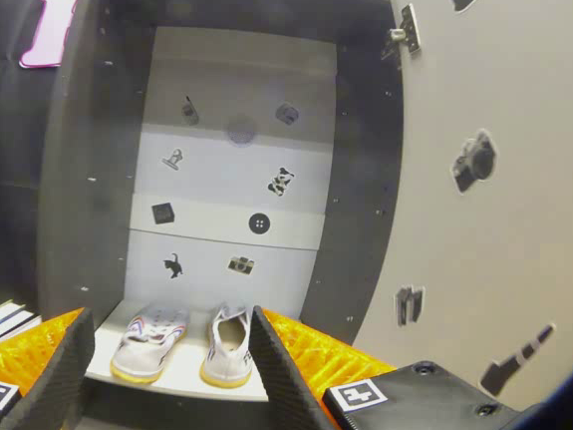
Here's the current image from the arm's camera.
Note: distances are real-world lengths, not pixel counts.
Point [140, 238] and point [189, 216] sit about 10.4 cm from each other.
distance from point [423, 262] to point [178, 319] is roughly 35.9 cm
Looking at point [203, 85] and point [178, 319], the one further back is point [203, 85].
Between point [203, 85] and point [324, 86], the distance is 22.5 cm.
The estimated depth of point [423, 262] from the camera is 28.4 cm.
